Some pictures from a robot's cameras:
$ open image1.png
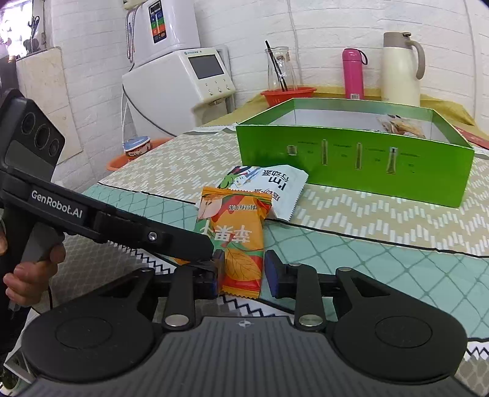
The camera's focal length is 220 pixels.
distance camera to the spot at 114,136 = 37 inches
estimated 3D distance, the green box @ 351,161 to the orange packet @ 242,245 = 6 inches
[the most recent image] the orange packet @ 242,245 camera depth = 7 inches
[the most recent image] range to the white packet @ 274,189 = 8 inches
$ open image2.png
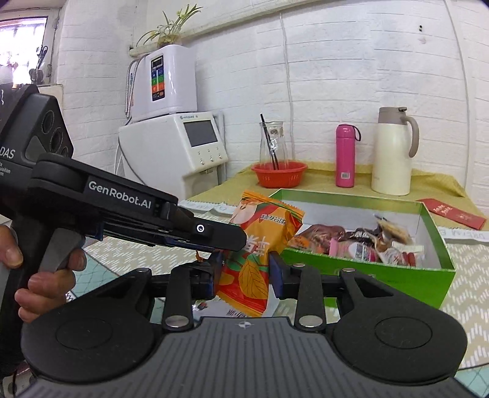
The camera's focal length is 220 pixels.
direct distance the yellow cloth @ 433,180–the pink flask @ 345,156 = 13 inches
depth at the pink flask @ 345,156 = 26 inches
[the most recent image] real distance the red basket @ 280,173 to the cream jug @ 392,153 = 14 inches
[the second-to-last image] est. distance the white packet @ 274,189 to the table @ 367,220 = 4 inches
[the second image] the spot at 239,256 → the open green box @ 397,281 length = 6 inches
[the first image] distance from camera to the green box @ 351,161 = 9 inches
